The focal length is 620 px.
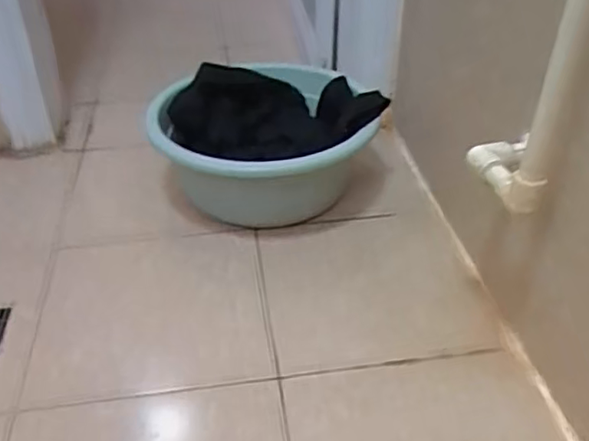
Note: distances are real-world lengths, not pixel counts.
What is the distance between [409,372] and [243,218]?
372mm

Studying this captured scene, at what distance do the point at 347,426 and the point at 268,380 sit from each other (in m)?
0.110

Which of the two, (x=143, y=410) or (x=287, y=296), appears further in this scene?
(x=287, y=296)

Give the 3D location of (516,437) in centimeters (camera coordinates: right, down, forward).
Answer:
(25.7, 25.2, 71.3)

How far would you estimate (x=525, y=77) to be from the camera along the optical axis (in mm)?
1164

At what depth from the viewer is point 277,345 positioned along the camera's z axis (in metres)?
0.799

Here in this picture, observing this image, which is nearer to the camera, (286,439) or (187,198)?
(286,439)

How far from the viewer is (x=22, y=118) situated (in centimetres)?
118.0

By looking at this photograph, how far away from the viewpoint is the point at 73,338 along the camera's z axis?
822mm

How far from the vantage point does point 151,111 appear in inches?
41.64

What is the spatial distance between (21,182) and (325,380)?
2.288ft

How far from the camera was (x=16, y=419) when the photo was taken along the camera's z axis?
727mm

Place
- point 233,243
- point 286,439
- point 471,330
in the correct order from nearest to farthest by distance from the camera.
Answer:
point 286,439 → point 471,330 → point 233,243

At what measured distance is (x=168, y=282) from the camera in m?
0.913

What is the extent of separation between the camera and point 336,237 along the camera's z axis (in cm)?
101.2

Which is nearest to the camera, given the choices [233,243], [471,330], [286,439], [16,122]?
[286,439]

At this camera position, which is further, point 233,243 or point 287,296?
point 233,243

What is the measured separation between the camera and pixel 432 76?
1194 mm

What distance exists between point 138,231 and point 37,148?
353 mm

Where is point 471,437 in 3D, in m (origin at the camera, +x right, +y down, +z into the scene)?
(0.209, 0.257, 0.727)

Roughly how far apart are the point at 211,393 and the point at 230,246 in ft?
0.946

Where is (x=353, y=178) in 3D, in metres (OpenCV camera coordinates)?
(0.104, -0.075, 1.080)

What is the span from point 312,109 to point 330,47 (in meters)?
0.728
